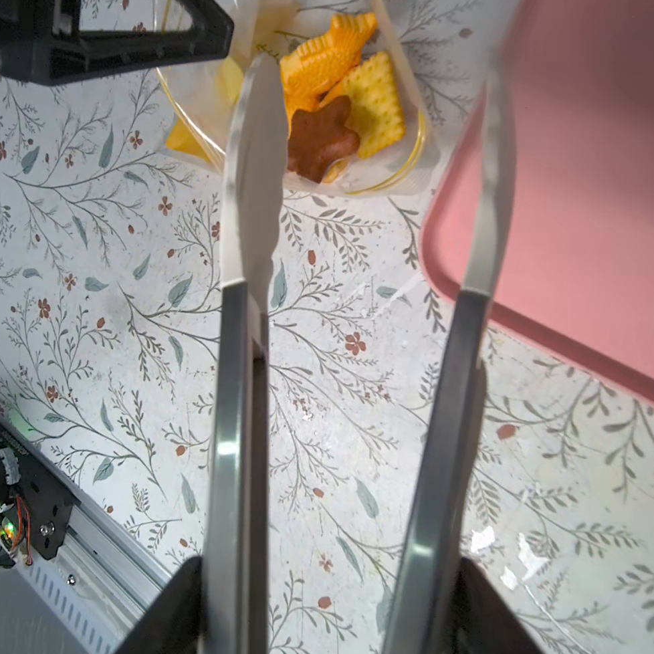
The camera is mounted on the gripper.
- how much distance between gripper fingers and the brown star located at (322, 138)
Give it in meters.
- 0.215 m away.
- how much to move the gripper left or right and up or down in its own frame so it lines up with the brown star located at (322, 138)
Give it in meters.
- The gripper should go 0.009 m to the left and 0.065 m up.
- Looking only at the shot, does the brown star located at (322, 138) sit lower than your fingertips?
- No.
